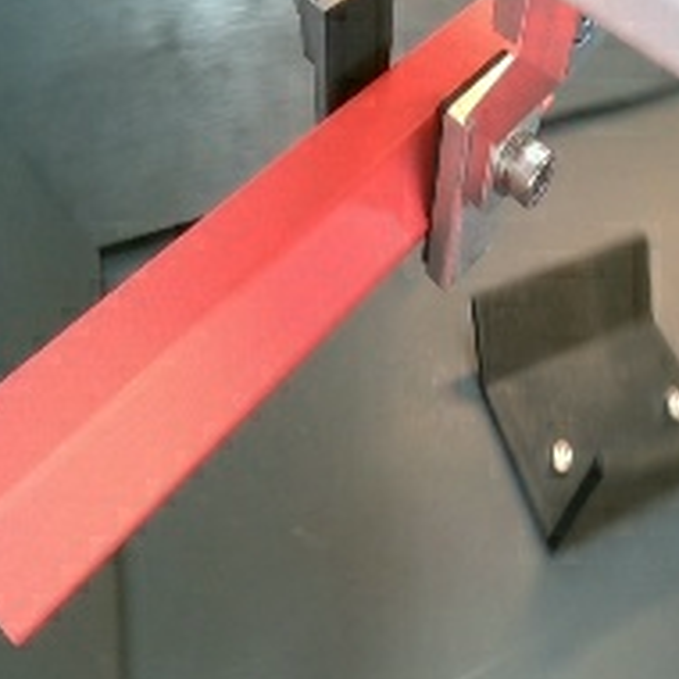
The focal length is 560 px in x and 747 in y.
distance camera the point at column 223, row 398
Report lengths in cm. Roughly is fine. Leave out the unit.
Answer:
11
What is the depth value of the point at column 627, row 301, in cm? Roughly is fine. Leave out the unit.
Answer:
33
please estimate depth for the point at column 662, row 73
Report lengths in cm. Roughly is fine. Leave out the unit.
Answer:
45
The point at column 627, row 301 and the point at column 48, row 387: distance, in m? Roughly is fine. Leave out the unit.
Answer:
0.33
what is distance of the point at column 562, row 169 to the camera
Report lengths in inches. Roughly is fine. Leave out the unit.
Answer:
16
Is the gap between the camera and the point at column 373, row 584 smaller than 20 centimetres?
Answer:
No
